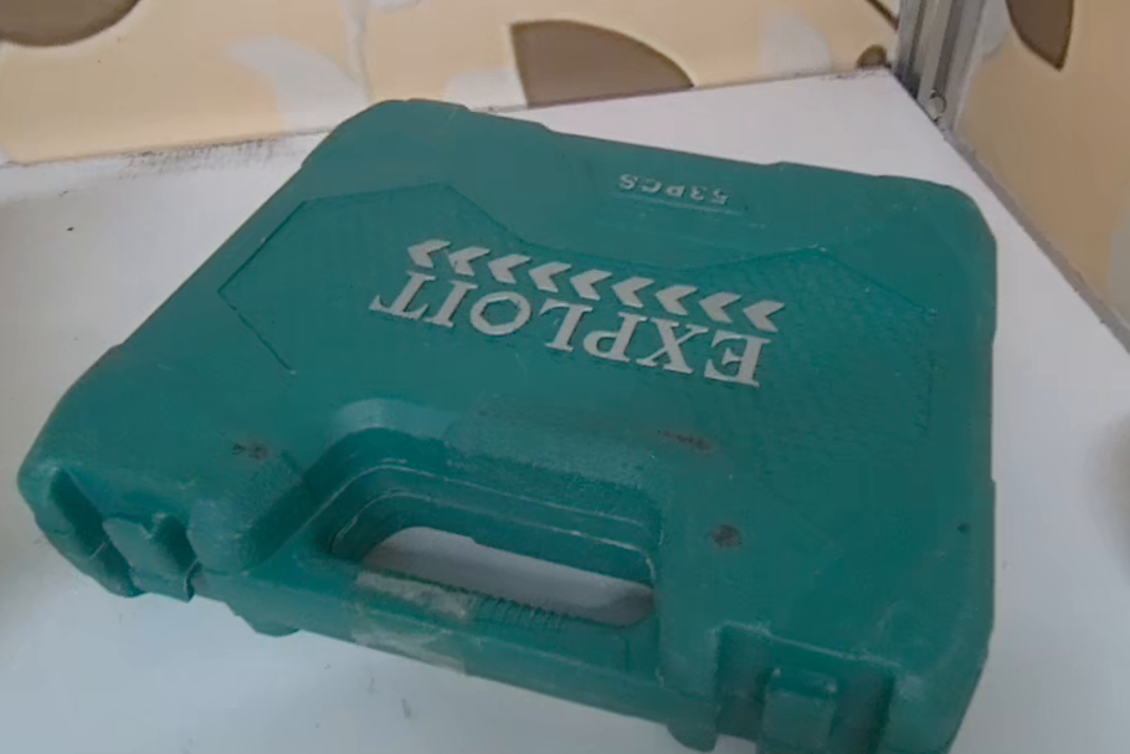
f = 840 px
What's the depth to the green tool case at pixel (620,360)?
About 0.237m
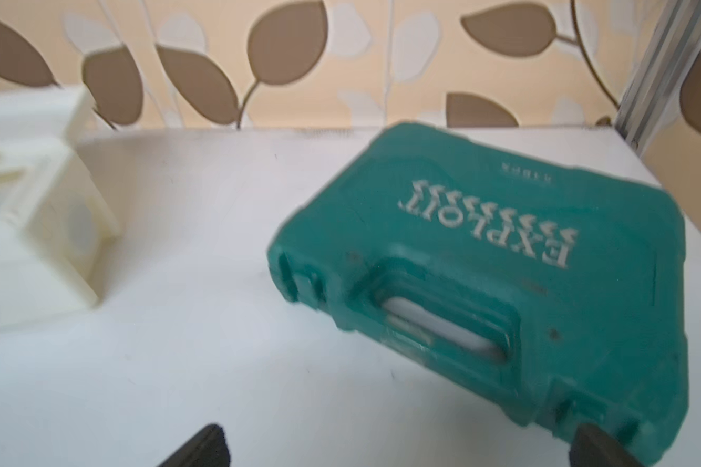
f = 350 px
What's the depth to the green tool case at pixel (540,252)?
About 0.218m
